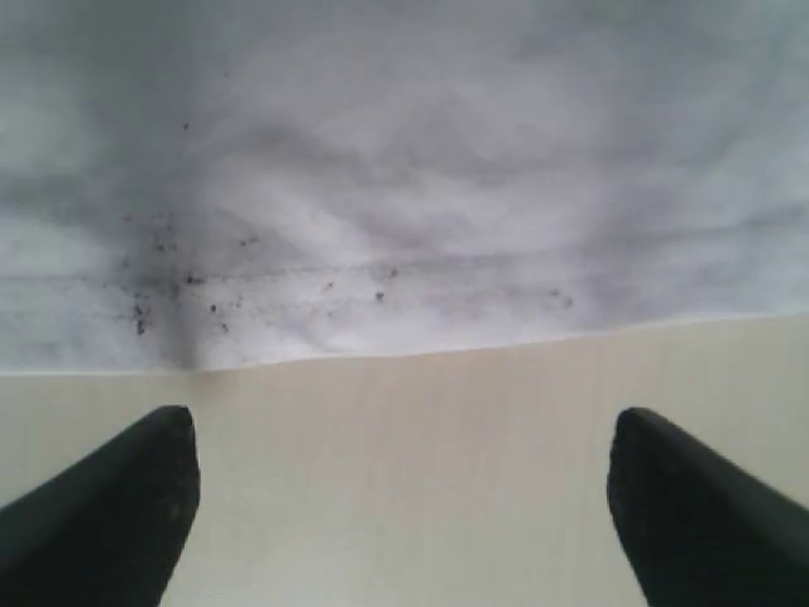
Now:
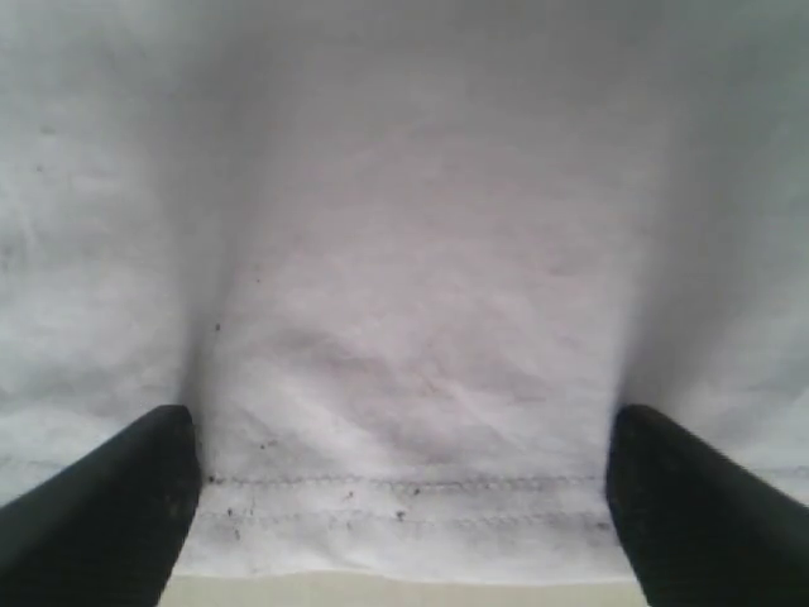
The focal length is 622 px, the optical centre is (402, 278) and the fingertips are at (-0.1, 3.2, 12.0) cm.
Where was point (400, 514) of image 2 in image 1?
[378, 295]
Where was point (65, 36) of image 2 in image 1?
out of view
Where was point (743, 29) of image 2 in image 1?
out of view
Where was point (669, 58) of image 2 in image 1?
out of view
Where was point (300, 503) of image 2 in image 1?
[283, 294]
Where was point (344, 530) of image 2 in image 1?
[325, 319]
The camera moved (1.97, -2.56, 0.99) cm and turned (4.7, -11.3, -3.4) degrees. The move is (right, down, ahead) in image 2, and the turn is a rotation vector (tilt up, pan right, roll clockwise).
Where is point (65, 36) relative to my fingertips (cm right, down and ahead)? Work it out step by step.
Same point in image 1: out of view, so can't triangulate
Depth by eye: about 10.8 cm
Right of the camera = (x - centre x) * depth / focal length = (65 - 402) * 10.8 / 622 = -5.9 cm
Down from the camera = (y - centre y) * depth / focal length = (36 - 278) * 10.8 / 622 = -4.2 cm
From the fingertips = (right, down, depth) - fingertips = (-5.9, -4.2, 10.8) - (-0.1, 3.2, 12.0) = (-5.8, -7.4, -1.2) cm
Between the fingers? no
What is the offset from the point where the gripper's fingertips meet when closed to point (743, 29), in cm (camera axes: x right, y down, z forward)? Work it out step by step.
Same point in image 1: out of view, so can't triangulate
Depth by eye: about 10.1 cm
Right of the camera = (x - centre x) * depth / focal length = (743 - 402) * 10.1 / 622 = 5.5 cm
Down from the camera = (y - centre y) * depth / focal length = (29 - 278) * 10.1 / 622 = -4.0 cm
From the fingertips = (right, down, depth) - fingertips = (5.5, -4.0, 10.1) - (-0.1, 3.2, 12.0) = (5.6, -7.2, -1.9) cm
Between the fingers? no
